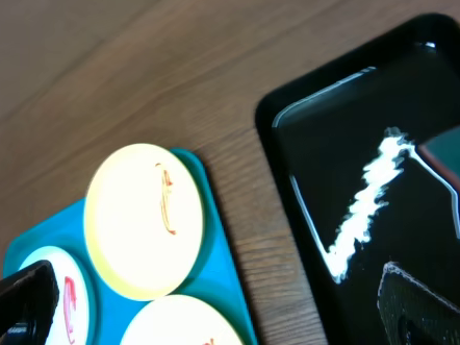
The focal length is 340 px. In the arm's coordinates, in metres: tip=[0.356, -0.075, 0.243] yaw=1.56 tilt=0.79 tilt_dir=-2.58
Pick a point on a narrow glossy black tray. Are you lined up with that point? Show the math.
Narrow glossy black tray: at (376, 157)
Going straight down, the gripper lands at: (348, 244)
Offset right in the picture ≈ 0.030 m
Offset up in the picture ≈ 0.078 m
Picture right, in the arm's axes = (cos(yaw), sin(yaw)) = (cos(1.56), sin(1.56)) = (0.011, 1.000)
Picture up, in the arm's axes = (-sin(yaw), cos(yaw)) = (-1.000, 0.011)
Move = offset right * picture right + offset up * picture up = 0.030 * (0.011, 1.000) + 0.078 * (-1.000, 0.011) = (-0.078, 0.031) m
Goal = tip + move = (0.356, -0.075) + (-0.078, 0.031) = (0.278, -0.044) m
Length of the move = sqrt((-0.078)^2 + 0.031^2) = 0.084 m
Lined up (within 0.02 m)? 0.084 >= 0.02, so no
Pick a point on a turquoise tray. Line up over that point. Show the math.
Turquoise tray: at (220, 229)
Going straight down, the gripper lands at: (348, 244)
Offset right in the picture ≈ -0.130 m
Offset up in the picture ≈ 0.014 m
Picture right, in the arm's axes = (cos(yaw), sin(yaw)) = (cos(1.56), sin(1.56)) = (0.011, 1.000)
Picture up, in the arm's axes = (-sin(yaw), cos(yaw)) = (-1.000, 0.011)
Move = offset right * picture right + offset up * picture up = -0.130 * (0.011, 1.000) + 0.014 * (-1.000, 0.011) = (-0.015, -0.130) m
Goal = tip + move = (0.356, -0.075) + (-0.015, -0.130) = (0.341, -0.205) m
Length of the move = sqrt((-0.015)^2 + (-0.130)^2) = 0.131 m
Already lined up (within 0.02 m)? 0.131 >= 0.02, so no
